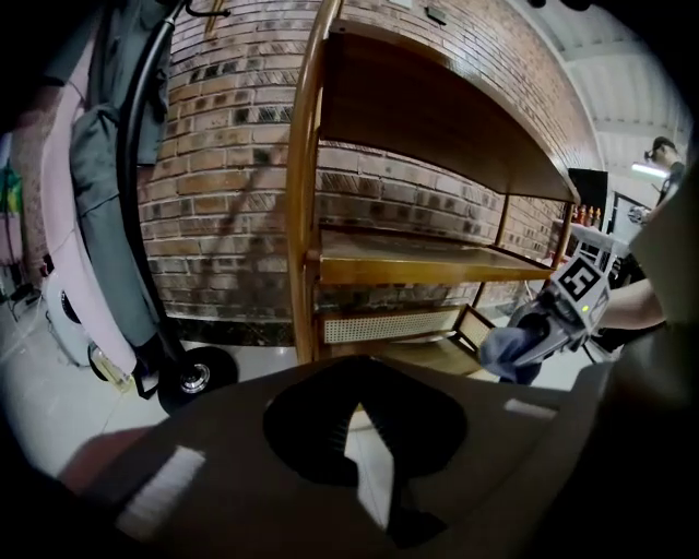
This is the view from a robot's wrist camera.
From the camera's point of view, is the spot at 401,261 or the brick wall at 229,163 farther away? brick wall at 229,163
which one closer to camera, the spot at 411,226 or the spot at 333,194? spot at 333,194
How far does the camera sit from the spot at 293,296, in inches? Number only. 6.6
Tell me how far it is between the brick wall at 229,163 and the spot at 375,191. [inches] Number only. 16.1
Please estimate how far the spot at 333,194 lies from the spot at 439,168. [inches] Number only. 13.8
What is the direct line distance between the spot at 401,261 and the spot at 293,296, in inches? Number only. 4.5
